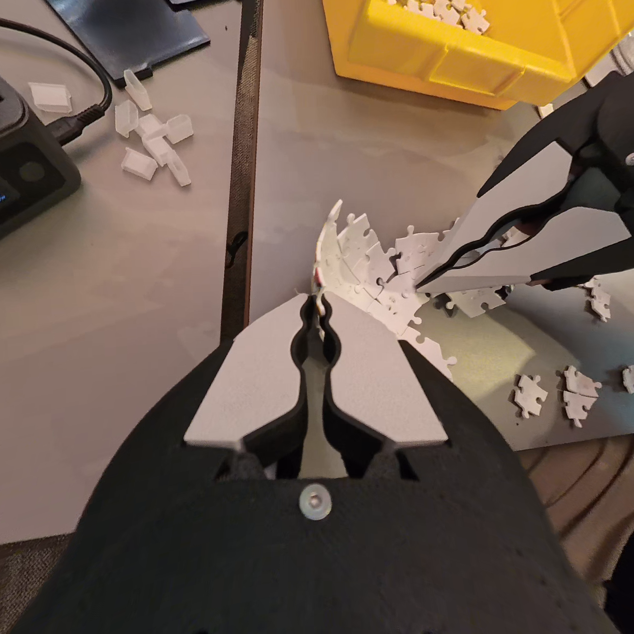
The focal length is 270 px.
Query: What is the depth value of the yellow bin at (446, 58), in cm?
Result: 18.2
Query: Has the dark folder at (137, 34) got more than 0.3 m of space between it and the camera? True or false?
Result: False
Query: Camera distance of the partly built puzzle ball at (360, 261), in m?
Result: 0.174
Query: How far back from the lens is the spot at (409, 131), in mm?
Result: 221
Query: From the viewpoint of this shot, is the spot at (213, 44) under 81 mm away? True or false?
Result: False
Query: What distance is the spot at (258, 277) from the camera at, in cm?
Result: 16.3
